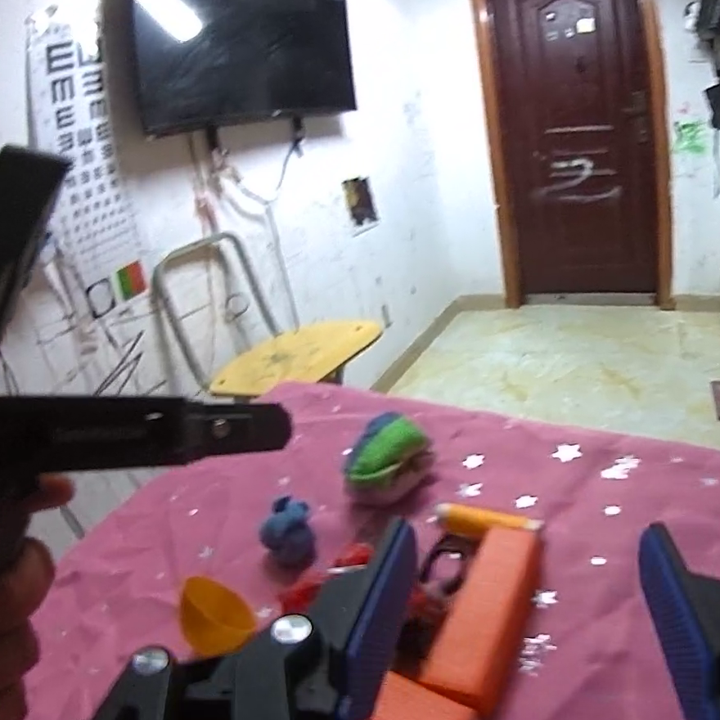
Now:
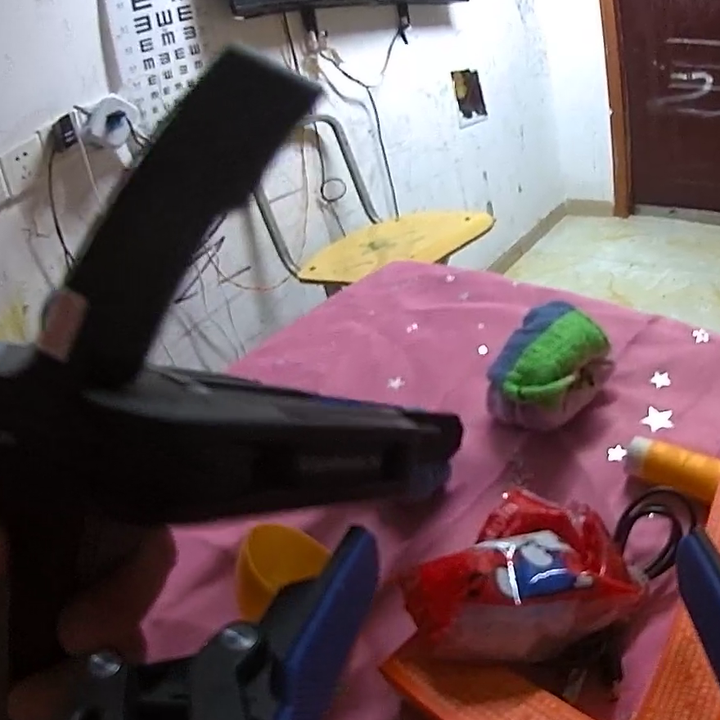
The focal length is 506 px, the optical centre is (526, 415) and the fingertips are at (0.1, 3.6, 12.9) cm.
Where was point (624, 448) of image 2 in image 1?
[436, 512]
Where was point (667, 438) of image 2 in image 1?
[467, 502]
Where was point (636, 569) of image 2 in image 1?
[432, 588]
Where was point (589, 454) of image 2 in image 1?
[415, 519]
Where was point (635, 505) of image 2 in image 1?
[435, 549]
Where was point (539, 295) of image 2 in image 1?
[385, 406]
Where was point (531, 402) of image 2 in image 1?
[368, 486]
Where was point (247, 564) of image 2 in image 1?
[192, 606]
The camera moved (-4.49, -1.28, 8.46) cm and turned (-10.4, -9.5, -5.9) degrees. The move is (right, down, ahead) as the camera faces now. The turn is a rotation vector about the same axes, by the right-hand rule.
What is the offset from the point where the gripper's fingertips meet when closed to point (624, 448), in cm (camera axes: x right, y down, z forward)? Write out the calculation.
Match in image 1: (436, 512)
Lens distortion: small
With the camera's turn undone = (436, 512) rotated by (10.4, 9.5, 5.9) degrees = (517, 413)
Parallax in x = 517 - 624 = -107 px
Pixels from centre = 517 - 526 = -9 px
Depth = (focal length * move right - pixels from centre * move ahead) / parallax = (506 * (-4.49) - (-9) * 8.46) / (-107) = (-2271.94 - (-76.14)) / (-107) = -2195.8 / (-107) = 20.5 cm
Right of the camera = (x - centre x) * depth / focal length = (624 - 526) * 20.5 / 506 = 4.0 cm
Down from the camera = (y - centre y) * depth / focal length = (448 - 415) * 20.5 / 506 = 1.3 cm
From the fingertips = (right, down, depth) - fingertips = (4.0, 1.3, 20.5) - (0.1, 3.6, 12.9) = (3.9, -2.3, 7.6) cm
Is that point where the fingertips would close? no
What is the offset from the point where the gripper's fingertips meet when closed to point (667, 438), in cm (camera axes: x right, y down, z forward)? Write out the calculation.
Match in image 1: (467, 502)
Lens distortion: small
With the camera's turn undone = (467, 502) rotated by (10.4, 9.5, 5.9) degrees = (548, 407)
Parallax in x = 548 - 667 = -119 px
Pixels from centre = 548 - 526 = 22 px
Depth = (focal length * move right - pixels from centre * move ahead) / parallax = (506 * (-4.49) - 22 * 8.46) / (-119) = (-2271.94 - 186.12) / (-119) = -2458.06 / (-119) = 20.7 cm
Right of the camera = (x - centre x) * depth / focal length = (667 - 526) * 20.7 / 506 = 5.8 cm
Down from the camera = (y - centre y) * depth / focal length = (438 - 415) * 20.7 / 506 = 0.9 cm
From the fingertips = (right, down, depth) - fingertips = (5.8, 0.9, 20.7) - (0.1, 3.6, 12.9) = (5.7, -2.7, 7.8) cm
Is that point where the fingertips would close? no
